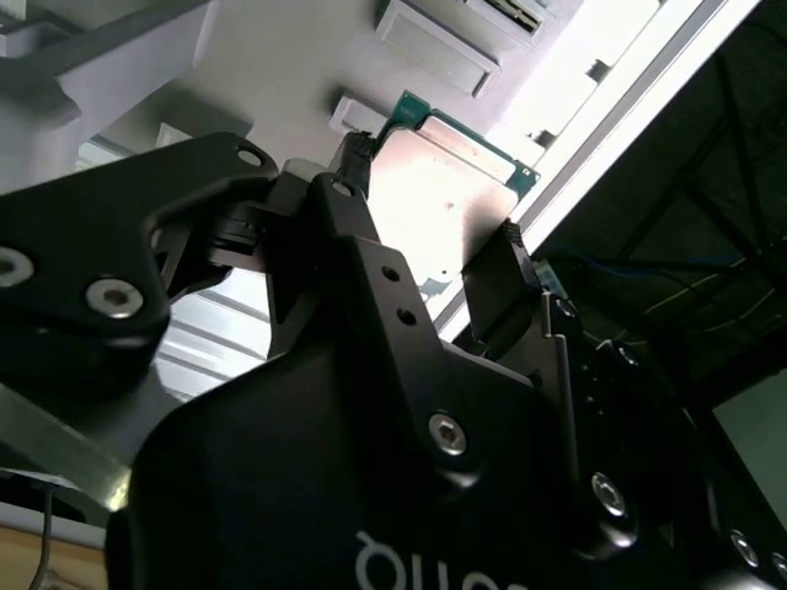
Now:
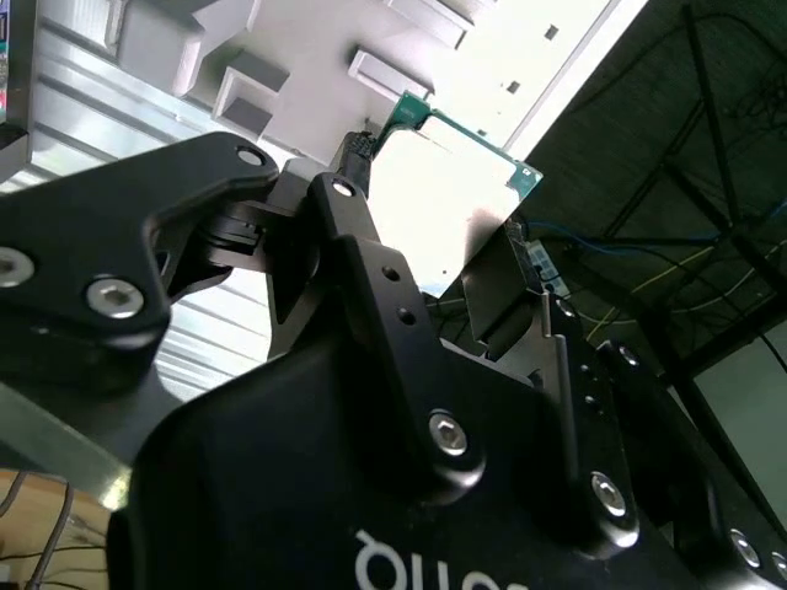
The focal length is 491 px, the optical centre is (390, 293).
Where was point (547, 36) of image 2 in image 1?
[591, 74]
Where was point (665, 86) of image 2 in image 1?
[684, 99]
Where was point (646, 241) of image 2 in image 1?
[662, 265]
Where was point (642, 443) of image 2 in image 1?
on the gripper
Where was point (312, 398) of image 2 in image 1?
on the gripper
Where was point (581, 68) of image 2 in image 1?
[635, 117]
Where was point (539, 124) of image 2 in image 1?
[577, 185]
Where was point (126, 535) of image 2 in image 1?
on the gripper
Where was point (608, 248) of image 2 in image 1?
[620, 270]
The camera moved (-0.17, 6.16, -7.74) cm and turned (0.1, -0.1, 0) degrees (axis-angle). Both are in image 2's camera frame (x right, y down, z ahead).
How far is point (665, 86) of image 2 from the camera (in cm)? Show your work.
Match in image 1: (684, 99)
Lens distortion: small
Without the rotation = (684, 99) rotated by (-0.1, 0.1, 0) degrees = (685, 100)
Shift in x = 685 - 665 = 20 px
Pixels from centre = 685 - 390 = 295 px
Depth = (focal length × move right - pixels from centre × move ahead) / shift = (491 × (-0.17) - 295 × (-7.74)) / 20 = (-83.47 - (-2283.3)) / 20 = 2199.83 / 20 = 110.0 cm
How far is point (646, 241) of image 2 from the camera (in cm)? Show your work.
Match in image 1: (662, 265)
Lens distortion: small
Without the rotation = (662, 265) rotated by (-0.1, 0.1, 0) degrees = (663, 266)
Shift in y = 266 - 241 = 25 px
Pixels from centre = 266 - 293 = -27 px
Depth = (focal length × move down - pixels from centre × move ahead) / shift = (491 × 6.16 - (-27) × (-7.74)) / 25 = (3024.56 - 208.98) / 25 = 2815.58 / 25 = 112.6 cm
